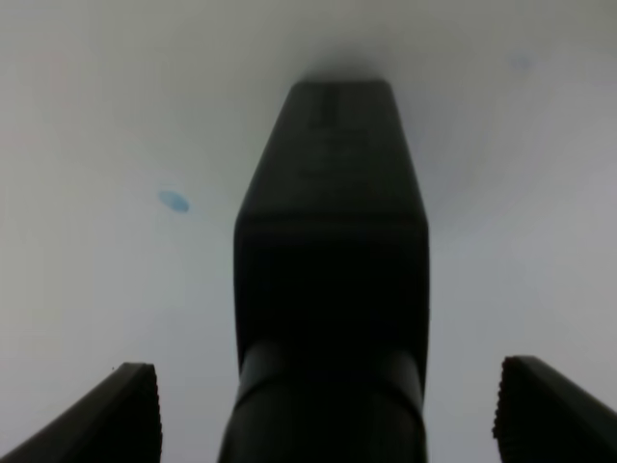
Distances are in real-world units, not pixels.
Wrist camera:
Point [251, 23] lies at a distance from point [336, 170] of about 3 in.
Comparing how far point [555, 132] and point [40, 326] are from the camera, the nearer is point [555, 132].
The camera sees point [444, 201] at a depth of 8 in.
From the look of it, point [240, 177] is 8 in from the camera.
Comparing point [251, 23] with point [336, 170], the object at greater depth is point [251, 23].
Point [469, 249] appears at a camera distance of 8 in.
